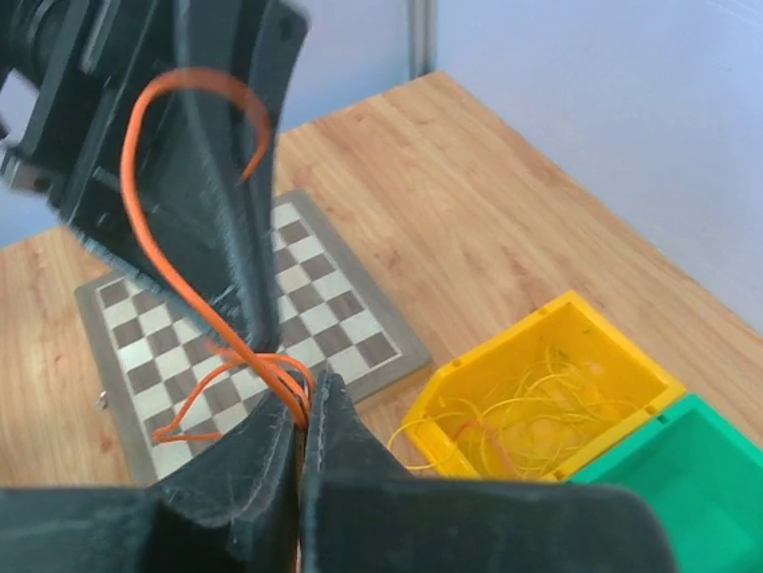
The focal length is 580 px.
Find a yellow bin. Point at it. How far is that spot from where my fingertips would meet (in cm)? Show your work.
Where the fingertips would meet: at (303, 387), depth ≈ 14.9 cm
Yellow bin: at (534, 402), depth ≈ 51.2 cm
Ahead = object depth − fingertip depth = 51.2 − 14.9 = 36.3 cm
Right of the fingertips ≈ 19.2 cm
Down from the fingertips ≈ 5.7 cm
Distance = √(ahead² + right² + down²) = √(36.3² + 19.2² + 5.7²) = 41.5 cm
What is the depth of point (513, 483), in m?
0.034
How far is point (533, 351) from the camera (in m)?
0.503
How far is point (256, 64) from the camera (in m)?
0.186
